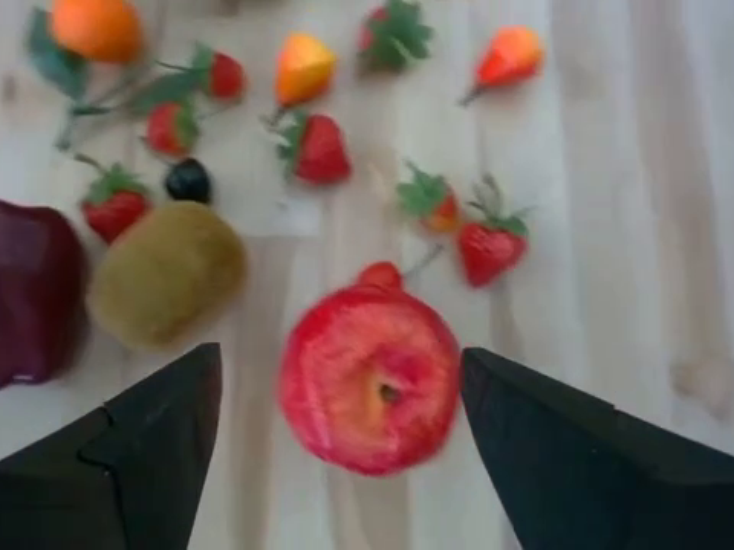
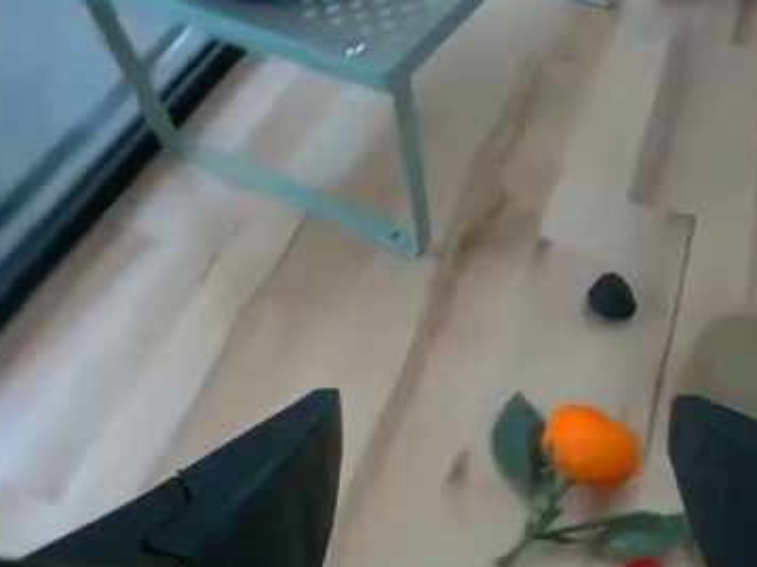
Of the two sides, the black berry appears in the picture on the right.
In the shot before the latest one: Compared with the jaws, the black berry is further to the left in the image.
